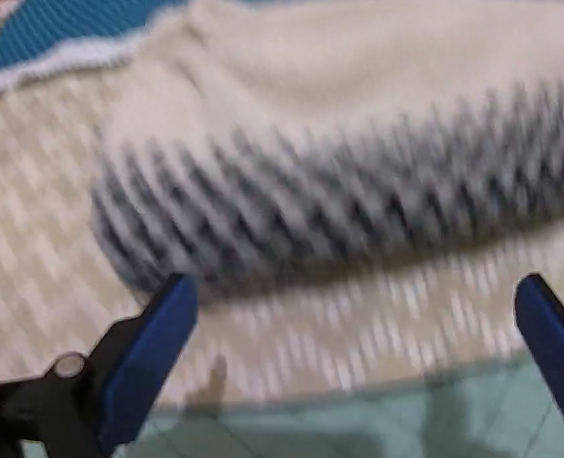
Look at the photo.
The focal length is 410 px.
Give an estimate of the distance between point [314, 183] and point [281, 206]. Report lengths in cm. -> 1.6
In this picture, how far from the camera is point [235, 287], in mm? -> 209
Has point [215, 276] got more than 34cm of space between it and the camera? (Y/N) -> N
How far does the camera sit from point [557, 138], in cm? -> 16.5
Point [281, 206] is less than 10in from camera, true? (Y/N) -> Y
